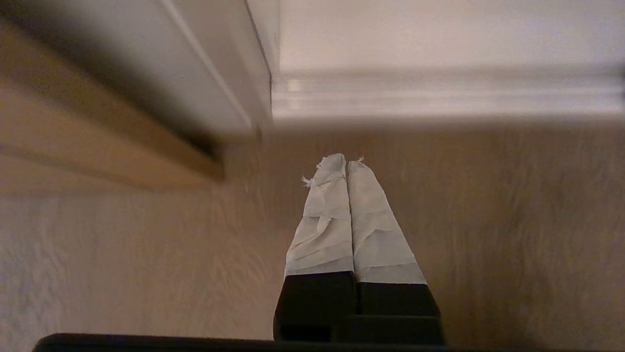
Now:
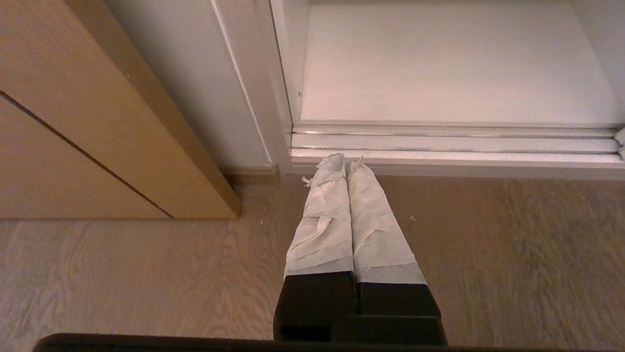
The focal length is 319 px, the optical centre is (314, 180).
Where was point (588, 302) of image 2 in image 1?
[566, 251]
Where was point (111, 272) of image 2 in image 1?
[99, 246]
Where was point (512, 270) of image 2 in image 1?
[499, 223]
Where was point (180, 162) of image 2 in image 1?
[146, 156]
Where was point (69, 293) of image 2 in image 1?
[60, 268]
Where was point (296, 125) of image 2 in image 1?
[274, 75]
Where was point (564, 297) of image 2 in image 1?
[544, 247]
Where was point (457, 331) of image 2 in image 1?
[441, 284]
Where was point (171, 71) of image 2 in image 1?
[113, 50]
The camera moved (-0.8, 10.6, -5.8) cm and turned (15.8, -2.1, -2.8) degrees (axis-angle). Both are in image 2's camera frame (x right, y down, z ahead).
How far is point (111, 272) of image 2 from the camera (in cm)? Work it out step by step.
Match in image 1: (99, 246)
Lens distortion: small
Corrected for the turn = (99, 246) rotated by (-15.8, 2.1, 2.8) degrees = (91, 331)
Disparity in y = 331 - 272 = 59 px
Pixels from centre = 331 - 180 = 151 px
Depth = (focal length · move down - pixels from centre · move ahead) / disparity = (319 · 10.6 - 151 · (-5.8)) / 59 = (3381.4 - (-875.8)) / 59 = 4257.2 / 59 = 72.2 cm
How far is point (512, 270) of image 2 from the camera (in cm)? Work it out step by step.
Match in image 1: (499, 223)
Lens distortion: small
Corrected for the turn = (499, 223) rotated by (-15.8, 2.1, 2.8) degrees = (527, 332)
Disparity in y = 332 - 270 = 62 px
Pixels from centre = 332 - 180 = 152 px
Depth = (focal length · move down - pixels from centre · move ahead) / disparity = (319 · 10.6 - 152 · (-5.8)) / 62 = (3381.4 - (-881.6)) / 62 = 4263 / 62 = 68.8 cm
